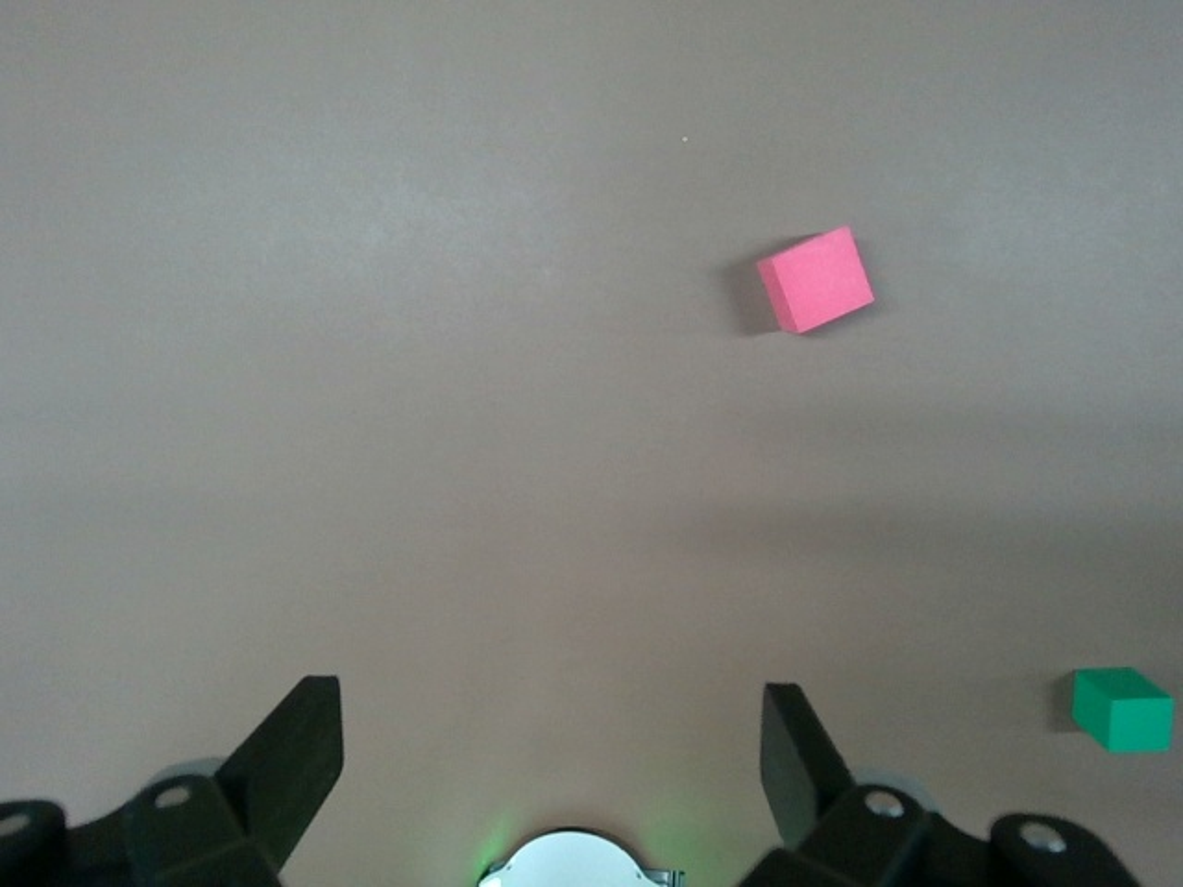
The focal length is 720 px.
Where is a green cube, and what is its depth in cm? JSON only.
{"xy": [1119, 706], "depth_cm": 58.6}
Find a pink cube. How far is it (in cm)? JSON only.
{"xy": [816, 281], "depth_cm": 52.1}
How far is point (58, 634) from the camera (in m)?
0.677
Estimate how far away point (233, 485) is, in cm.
63.8
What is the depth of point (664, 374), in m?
0.600
